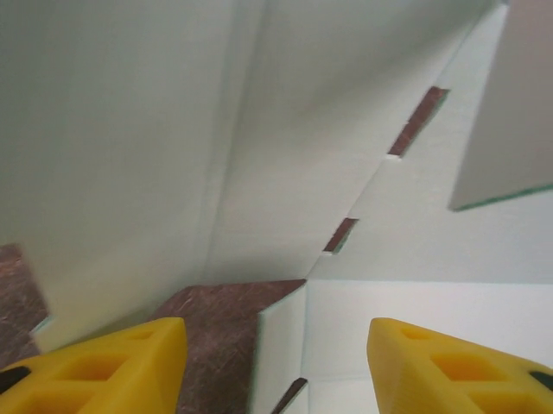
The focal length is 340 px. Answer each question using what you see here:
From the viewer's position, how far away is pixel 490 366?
0.065m

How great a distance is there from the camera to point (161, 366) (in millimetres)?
75

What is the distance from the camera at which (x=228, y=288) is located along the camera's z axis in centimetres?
17.8

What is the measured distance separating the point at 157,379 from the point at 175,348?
12 mm

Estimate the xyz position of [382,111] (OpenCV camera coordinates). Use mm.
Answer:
(23, -20, 69)

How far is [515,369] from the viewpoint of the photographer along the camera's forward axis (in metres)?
0.064

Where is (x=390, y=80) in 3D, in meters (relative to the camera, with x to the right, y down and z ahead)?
(0.022, -0.024, 0.064)

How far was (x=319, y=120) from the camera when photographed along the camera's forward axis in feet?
0.226

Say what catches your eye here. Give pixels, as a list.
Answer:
- card (281, 344)

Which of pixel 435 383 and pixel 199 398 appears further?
pixel 199 398

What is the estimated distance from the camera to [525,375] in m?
0.062

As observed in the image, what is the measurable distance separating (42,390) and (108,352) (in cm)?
1.4

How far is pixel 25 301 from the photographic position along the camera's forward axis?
5.96 inches

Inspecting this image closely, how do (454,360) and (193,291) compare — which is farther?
(193,291)

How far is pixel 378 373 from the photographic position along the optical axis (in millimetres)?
86

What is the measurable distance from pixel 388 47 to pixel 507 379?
2.47 inches
